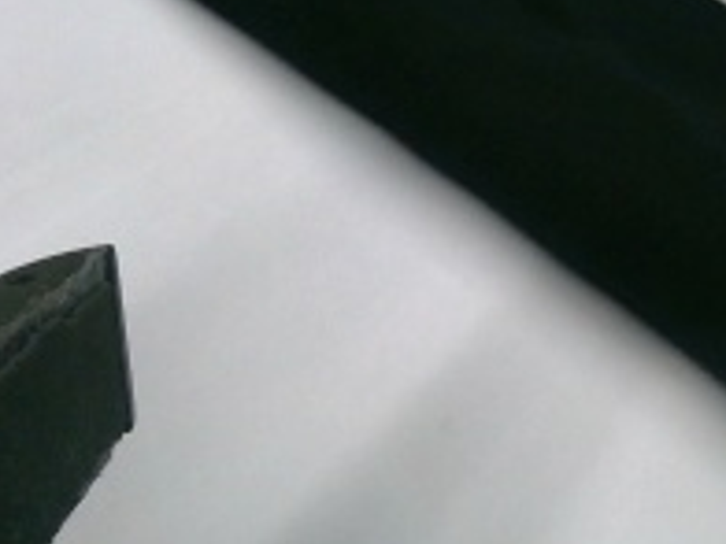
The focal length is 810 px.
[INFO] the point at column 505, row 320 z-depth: 23 centimeters
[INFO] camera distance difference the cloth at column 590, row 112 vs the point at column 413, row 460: 3 centimeters
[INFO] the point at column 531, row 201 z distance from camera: 24 centimeters
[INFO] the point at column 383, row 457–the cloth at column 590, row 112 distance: 12 centimeters
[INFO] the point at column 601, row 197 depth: 23 centimeters
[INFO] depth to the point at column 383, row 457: 20 centimeters
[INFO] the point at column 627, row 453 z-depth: 21 centimeters
